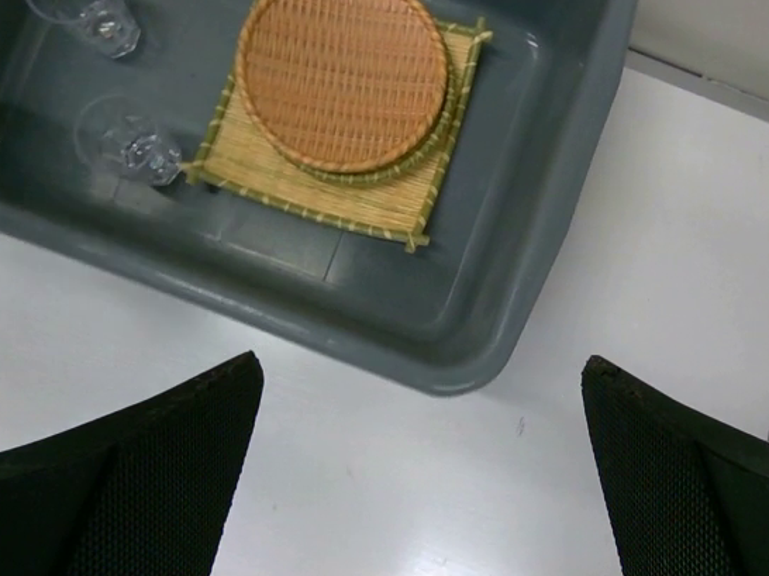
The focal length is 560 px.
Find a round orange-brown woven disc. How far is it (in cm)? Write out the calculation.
Position in the image: (342, 59)
Edges: (235, 69), (447, 69)
Apparent size = 447 - 235 = 212 px
True size ≈ 17.9 cm
Depth = focal length × true size / apparent size = 560 × 17.9 / 212 = 47.3 cm
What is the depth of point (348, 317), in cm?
47.6
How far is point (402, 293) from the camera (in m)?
0.503
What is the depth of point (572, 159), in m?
0.377
